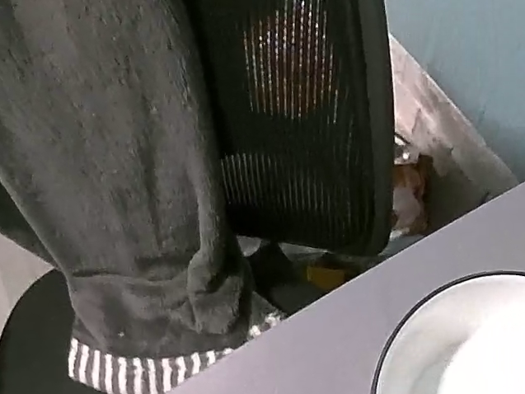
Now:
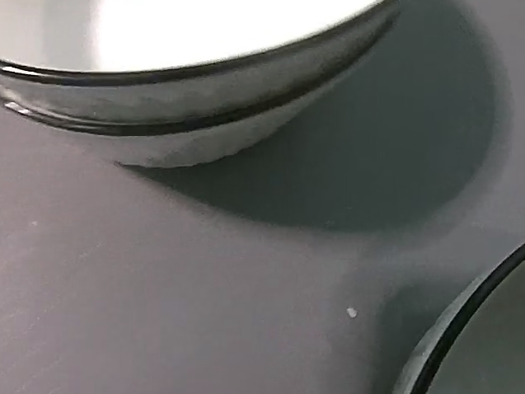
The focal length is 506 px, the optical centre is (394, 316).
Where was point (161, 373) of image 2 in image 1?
out of view
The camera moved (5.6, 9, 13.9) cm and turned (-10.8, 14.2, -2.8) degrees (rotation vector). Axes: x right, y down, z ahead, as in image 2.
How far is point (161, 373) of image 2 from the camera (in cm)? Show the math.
In image 1: out of view, so can't triangulate
Depth by eye ≈ 12.3 cm
